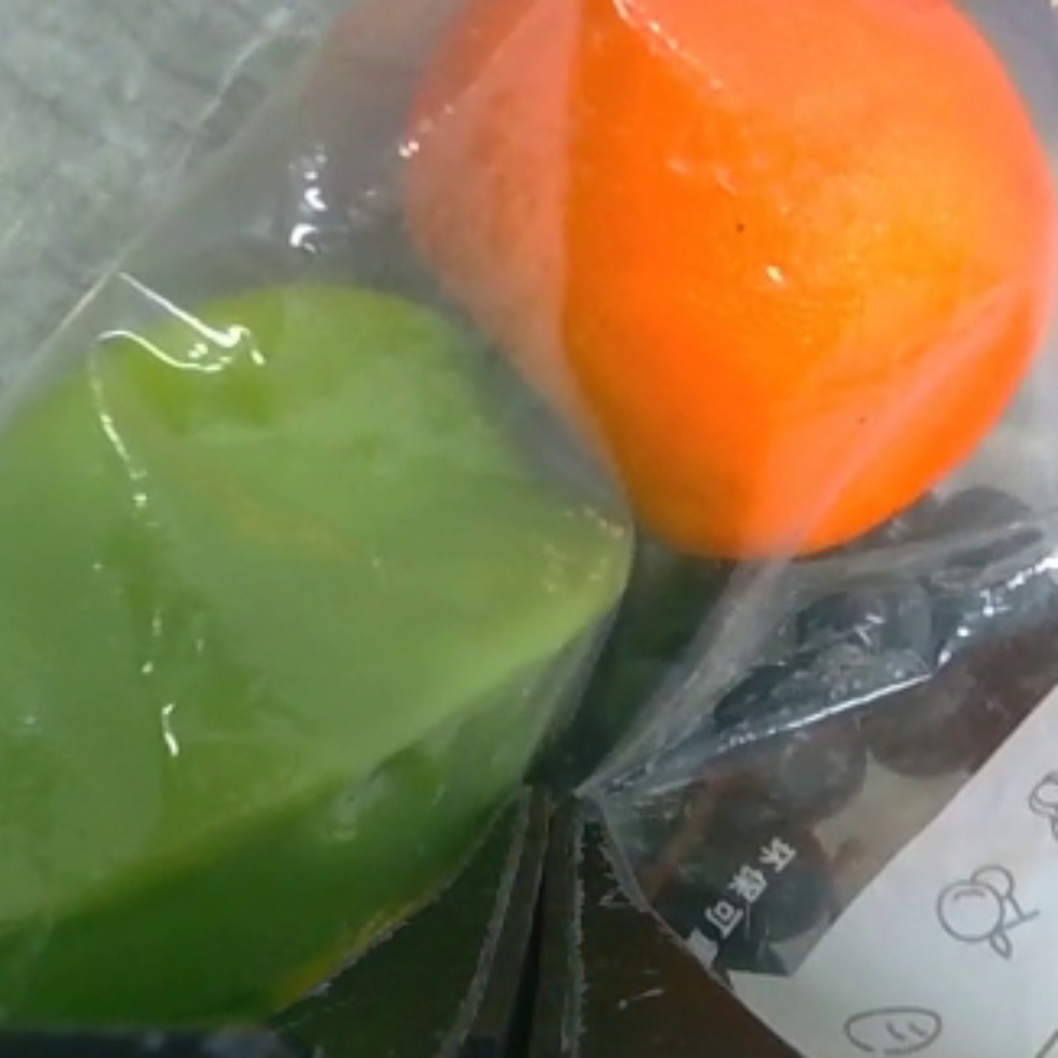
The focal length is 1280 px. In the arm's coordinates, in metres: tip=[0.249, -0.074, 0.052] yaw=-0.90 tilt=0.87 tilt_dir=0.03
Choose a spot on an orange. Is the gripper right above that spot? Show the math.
Orange: pixel (731, 176)
Where the gripper would land: (397, 736)
Error right in the image: about 0.007 m
Error up in the image: about 0.070 m
Image right, in the arm's axes = (cos(yaw), sin(yaw)) = (cos(-0.90), sin(-0.90)) = (0.622, -0.783)
Image up, in the arm's axes = (-sin(yaw), cos(yaw)) = (0.783, 0.622)
Move = error right * image right + error up * image up = 0.007 * (0.622, -0.783) + 0.070 * (0.783, 0.622) = (0.059, 0.038) m
Goal = tip + move = (0.249, -0.074) + (0.059, 0.038) = (0.308, -0.036) m
Length of the move = sqrt(0.059^2 + 0.038^2) = 0.070 m
Lined up (within 0.02 m)? 0.070 >= 0.02, so no
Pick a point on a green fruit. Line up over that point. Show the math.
Green fruit: pixel (183, 696)
Where the gripper would land: (397, 736)
Error right in the image: about -0.043 m
Error up in the image: about 0.021 m
Image right, in the arm's axes = (cos(yaw), sin(yaw)) = (cos(-0.90), sin(-0.90)) = (0.622, -0.783)
Image up, in the arm's axes = (-sin(yaw), cos(yaw)) = (0.783, 0.622)
Move = error right * image right + error up * image up = -0.043 * (0.622, -0.783) + 0.021 * (0.783, 0.622) = (-0.010, 0.047) m
Goal = tip + move = (0.249, -0.074) + (-0.010, 0.047) = (0.239, -0.027) m
Length of the move = sqrt((-0.010)^2 + 0.047^2) = 0.048 m
Lined up already (within 0.02 m)? 0.048 >= 0.02, so no
